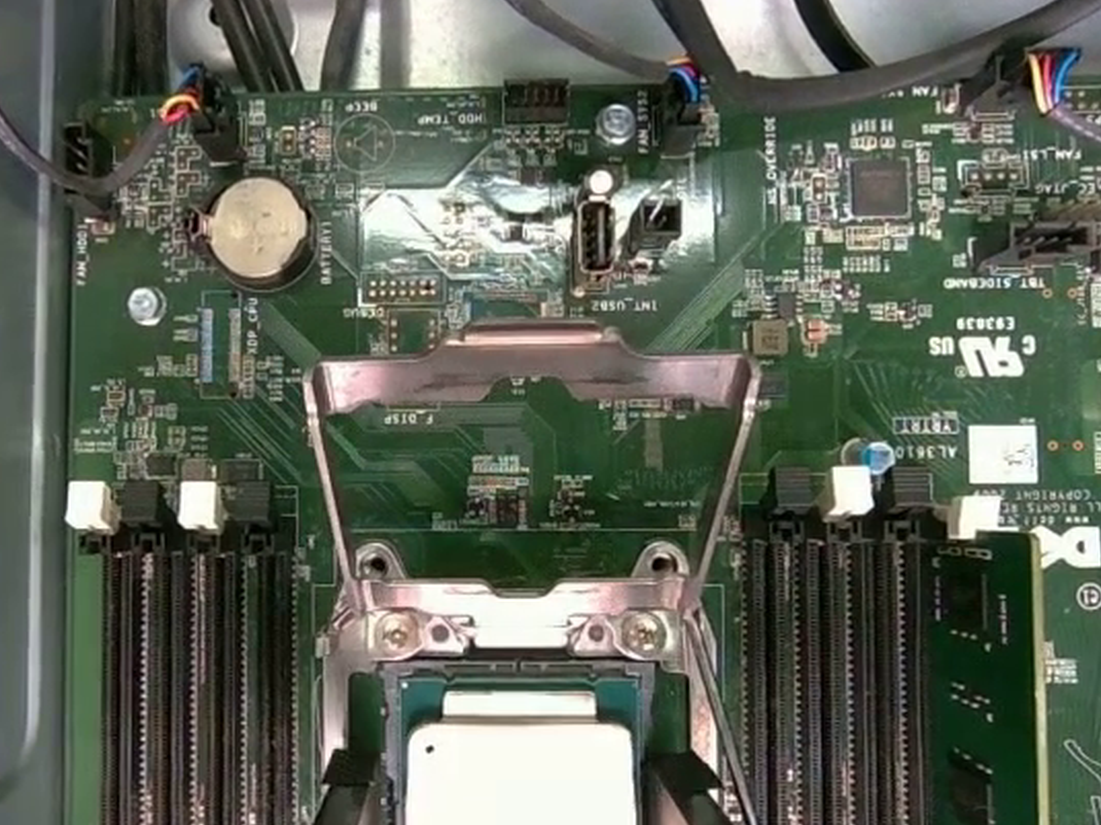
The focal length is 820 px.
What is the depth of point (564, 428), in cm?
16.0
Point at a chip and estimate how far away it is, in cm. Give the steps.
Pixel: (877, 182)
Edges: (850, 188), (908, 188)
Apparent size = 908 − 850 = 58 px
Physical size ≈ 1.1 cm
Depth = focal length × physical size / apparent size = 820 × 1.1 / 58 = 15.6 cm
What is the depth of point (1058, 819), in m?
0.15
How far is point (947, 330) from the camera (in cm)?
15.8
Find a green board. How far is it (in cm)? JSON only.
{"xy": [836, 225], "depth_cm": 16.0}
